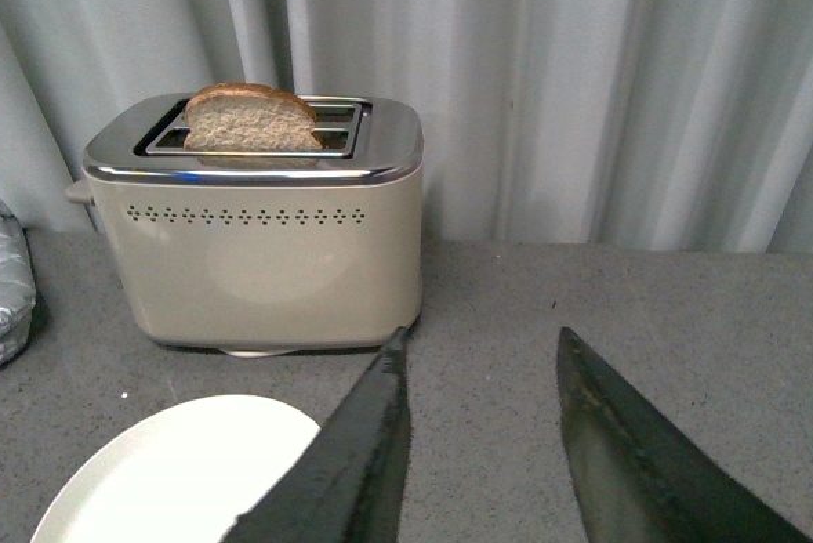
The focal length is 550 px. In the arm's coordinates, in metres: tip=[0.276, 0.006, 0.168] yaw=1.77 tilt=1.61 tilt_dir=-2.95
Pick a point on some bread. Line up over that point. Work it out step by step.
Bread: at (229, 115)
Where the gripper would land: below the picture
Gap right in the picture ≈ -0.150 m
Gap up in the picture ≈ 0.305 m
Picture right, in the arm's axes = (cos(yaw), sin(yaw)) = (cos(1.77), sin(1.77)) = (-0.198, 0.980)
Picture up, in the arm's axes = (-sin(yaw), cos(yaw)) = (-0.980, -0.198)
Move = gap right × picture right + gap up × picture up = -0.150 × (-0.198, 0.980) + 0.305 × (-0.980, -0.198) = (-0.269, -0.207) m
Goal = tip + move = (0.276, 0.006) + (-0.269, -0.207) = (0.007, -0.201) m
Distance to move = √((-0.269)² + (-0.207)²) = 0.339 m
Lined up already (within 0.02 m)? 0.339 ≥ 0.02, so no
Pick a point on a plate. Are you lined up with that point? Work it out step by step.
Plate: at (174, 480)
Where the gripper would land: below the picture
Gap right in the picture ≈ -0.183 m
Gap up in the picture ≈ 0.169 m
Picture right, in the arm's axes = (cos(yaw), sin(yaw)) = (cos(1.77), sin(1.77)) = (-0.198, 0.980)
Picture up, in the arm's axes = (-sin(yaw), cos(yaw)) = (-0.980, -0.198)
Move = gap right × picture right + gap up × picture up = -0.183 × (-0.198, 0.980) + 0.169 × (-0.980, -0.198) = (-0.129, -0.213) m
Goal = tip + move = (0.276, 0.006) + (-0.129, -0.213) = (0.147, -0.207) m
Distance to move = √((-0.129)² + (-0.213)²) = 0.249 m
Lined up (within 0.02 m)? 0.249 ≥ 0.02, so no
